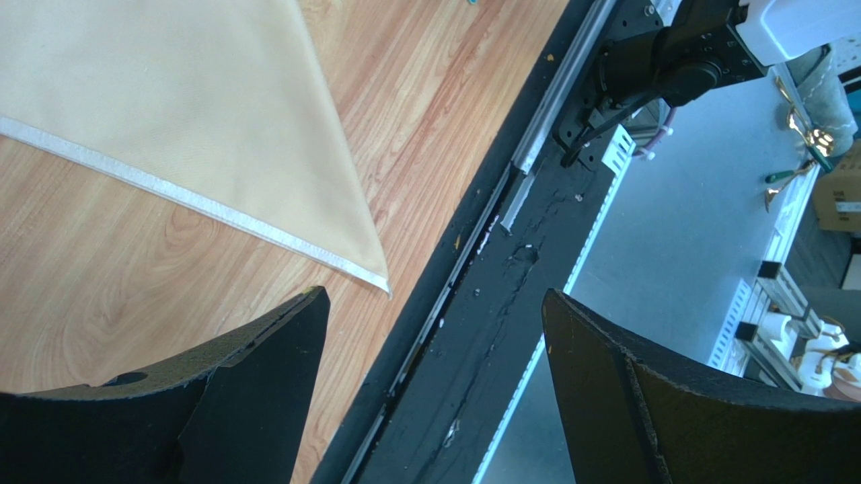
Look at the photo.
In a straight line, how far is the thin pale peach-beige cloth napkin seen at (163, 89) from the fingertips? 0.223 m.
